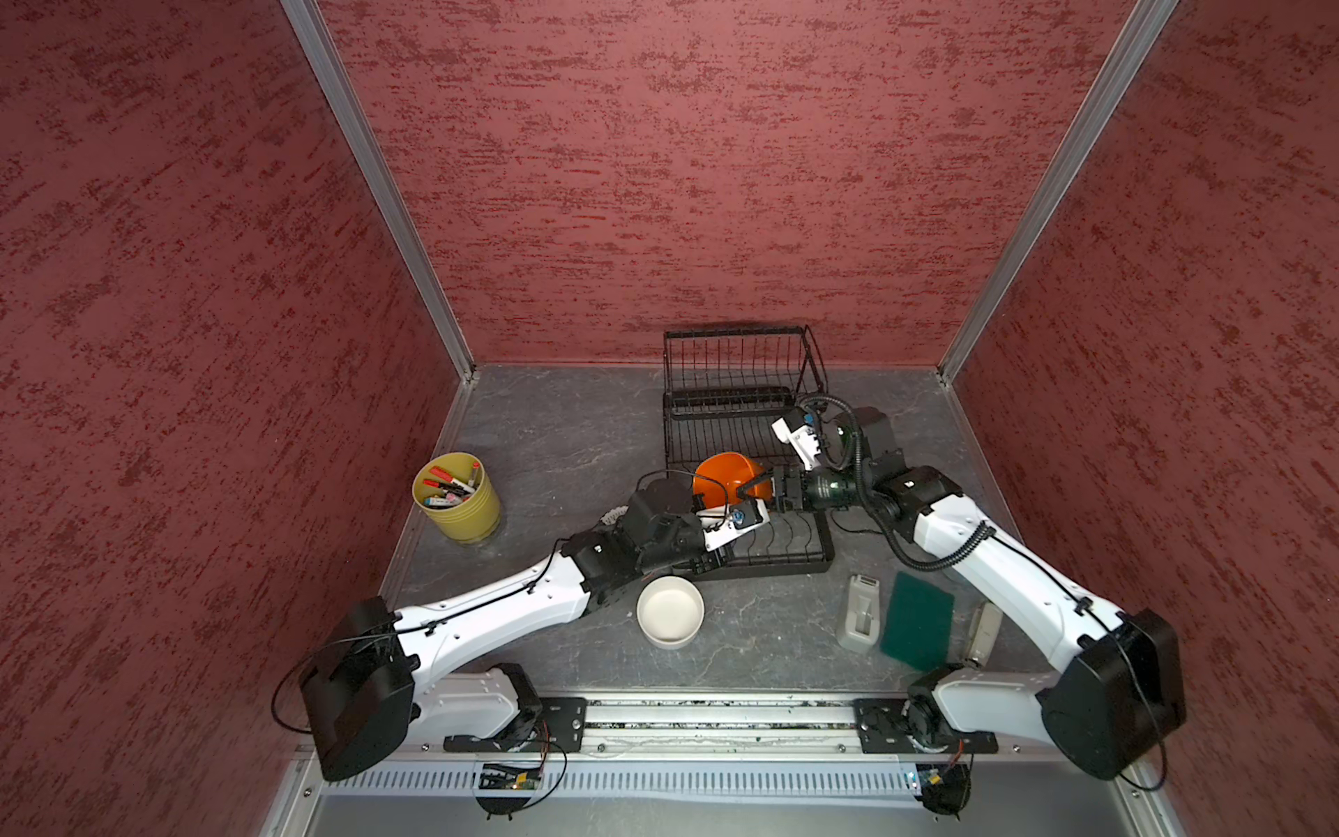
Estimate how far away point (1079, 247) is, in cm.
87.3
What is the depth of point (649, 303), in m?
1.122
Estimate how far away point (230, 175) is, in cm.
62.3
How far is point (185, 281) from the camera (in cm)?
56.6
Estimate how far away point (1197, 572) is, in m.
0.666
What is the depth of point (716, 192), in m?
0.920
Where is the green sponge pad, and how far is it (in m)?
(918, 626), 0.852 m
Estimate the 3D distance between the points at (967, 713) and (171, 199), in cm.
107.8
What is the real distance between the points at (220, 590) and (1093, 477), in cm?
126.0
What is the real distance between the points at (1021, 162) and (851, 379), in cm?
52.8
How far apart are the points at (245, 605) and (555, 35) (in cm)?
89.1
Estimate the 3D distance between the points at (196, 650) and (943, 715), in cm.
90.0
